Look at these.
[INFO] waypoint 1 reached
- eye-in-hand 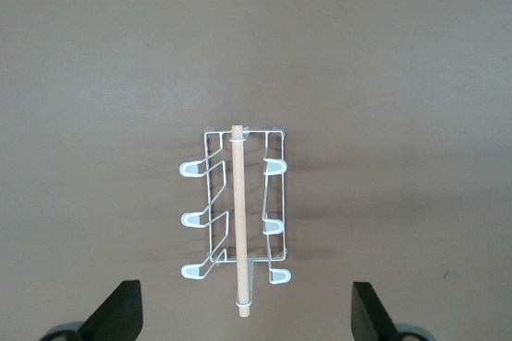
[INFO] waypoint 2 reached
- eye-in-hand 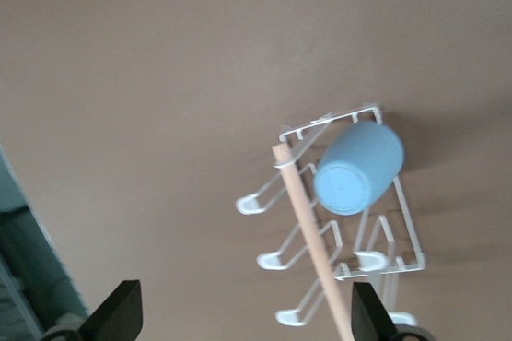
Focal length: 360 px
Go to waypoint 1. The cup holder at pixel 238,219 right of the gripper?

no

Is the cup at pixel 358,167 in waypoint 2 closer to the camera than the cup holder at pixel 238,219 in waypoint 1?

yes

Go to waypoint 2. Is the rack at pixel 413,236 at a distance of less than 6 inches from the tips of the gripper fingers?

no

